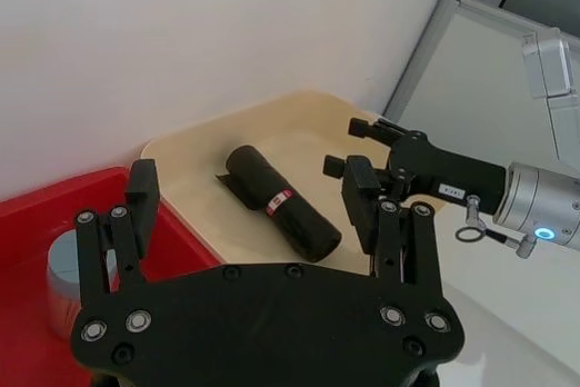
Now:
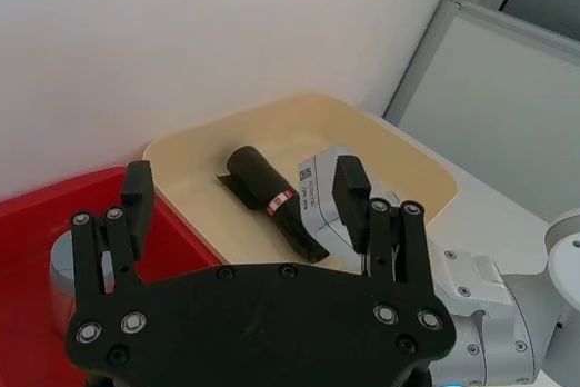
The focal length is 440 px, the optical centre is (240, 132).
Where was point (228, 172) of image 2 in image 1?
[227, 172]
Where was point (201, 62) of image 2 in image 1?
[199, 62]
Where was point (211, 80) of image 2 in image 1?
[209, 79]
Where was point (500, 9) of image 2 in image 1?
[500, 5]
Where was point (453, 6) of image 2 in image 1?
[453, 2]
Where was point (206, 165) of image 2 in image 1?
[204, 164]
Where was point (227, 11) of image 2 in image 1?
[224, 10]
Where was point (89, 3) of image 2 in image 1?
[85, 3]
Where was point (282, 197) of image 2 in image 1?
[281, 196]
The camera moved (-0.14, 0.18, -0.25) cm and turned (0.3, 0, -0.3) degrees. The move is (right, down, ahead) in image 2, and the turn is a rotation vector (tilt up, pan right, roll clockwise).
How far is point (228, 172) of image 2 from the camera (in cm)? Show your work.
In image 1: (227, 172)
Lens distortion: small
Without the rotation = (227, 172) rotated by (-0.3, 0, 0.3) degrees = (227, 174)
Shift in y = 174 - 172 = 2 px, too small to triangulate
Depth ≈ 56.9 cm
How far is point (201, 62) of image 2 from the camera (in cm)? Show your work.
In image 1: (199, 62)
Lens distortion: small
Without the rotation = (199, 62) rotated by (-0.3, 0, 0.3) degrees = (199, 64)
Shift in x = 199 - 201 = -2 px, too small to triangulate
Depth ≈ 45.6 cm
